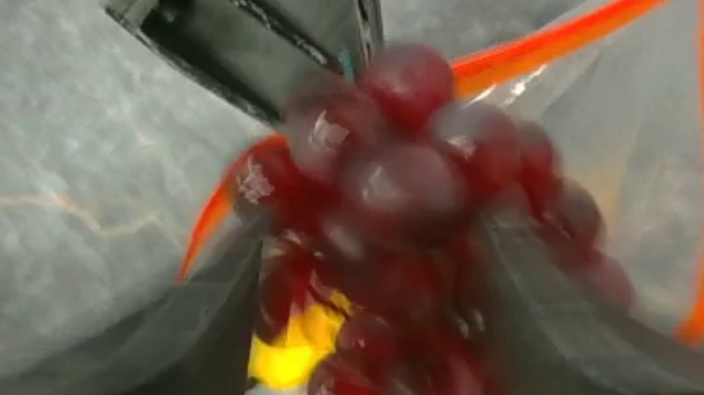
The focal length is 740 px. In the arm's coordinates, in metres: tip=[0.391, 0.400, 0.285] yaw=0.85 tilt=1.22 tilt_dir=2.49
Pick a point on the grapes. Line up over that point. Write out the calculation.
Grapes: at (400, 232)
Spot straight below the gripper: (377, 224)
Gap right in the image ≈ 0.006 m
Gap up in the image ≈ -0.004 m
Image right, in the arm's axes = (cos(yaw), sin(yaw)) = (cos(0.85), sin(0.85)) = (0.660, 0.751)
Image up, in the arm's axes = (-sin(yaw), cos(yaw)) = (-0.751, 0.660)
Move = gap right * image right + gap up * image up = 0.006 * (0.660, 0.751) + (-0.004) * (-0.751, 0.660) = (0.007, 0.002) m
New position = tip + move = (0.391, 0.400) + (0.007, 0.002) = (0.398, 0.402) m
Distance to move = sqrt(0.007^2 + 0.002^2) = 0.007 m
Lined up before moving (within 0.02 m)? 0.007 < 0.02, so yes
